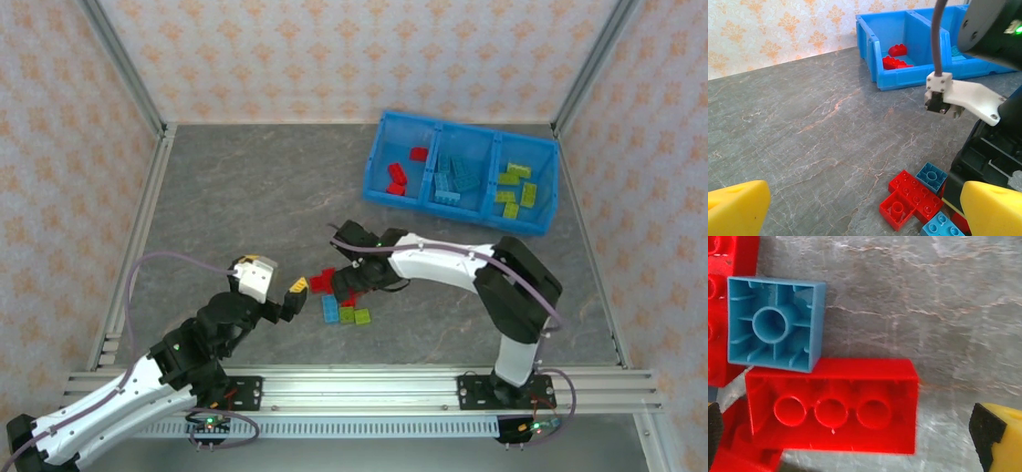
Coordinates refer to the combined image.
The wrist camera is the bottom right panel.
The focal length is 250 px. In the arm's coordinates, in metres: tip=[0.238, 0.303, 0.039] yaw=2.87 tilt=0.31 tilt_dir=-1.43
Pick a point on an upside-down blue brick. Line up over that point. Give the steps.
Upside-down blue brick: pixel (774, 325)
Where the gripper would land: (846, 412)
Gap right in the picture ≈ -0.028 m
Gap up in the picture ≈ 0.032 m
Picture right, in the arm's axes = (cos(yaw), sin(yaw)) = (cos(2.87), sin(2.87)) = (-0.963, 0.268)
Picture up, in the arm's axes = (-sin(yaw), cos(yaw)) = (-0.268, -0.963)
Move = gap right · picture right + gap up · picture up = -0.028 · (-0.963, 0.268) + 0.032 · (-0.268, -0.963) = (0.018, -0.038) m
Target = tip + move = (0.238, 0.303) + (0.018, -0.038) = (0.256, 0.265) m
Distance to move = √(0.018² + (-0.038)²) = 0.042 m
Lined up before the move (within 0.02 m)? 0.042 ≥ 0.02, so no
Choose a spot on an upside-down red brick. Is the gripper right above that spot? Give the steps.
Upside-down red brick: pixel (832, 405)
Where the gripper would land: (846, 412)
Gap right in the picture ≈ -0.006 m
Gap up in the picture ≈ 0.000 m
Picture right, in the arm's axes = (cos(yaw), sin(yaw)) = (cos(2.87), sin(2.87)) = (-0.963, 0.268)
Picture up, in the arm's axes = (-sin(yaw), cos(yaw)) = (-0.268, -0.963)
Move = gap right · picture right + gap up · picture up = -0.006 · (-0.963, 0.268) + 0.000 · (-0.268, -0.963) = (0.006, -0.002) m
Target = tip + move = (0.238, 0.303) + (0.006, -0.002) = (0.244, 0.301) m
Distance to move = √(0.006² + (-0.002)²) = 0.006 m
Lined up (within 0.02 m)? 0.006 < 0.02, so yes
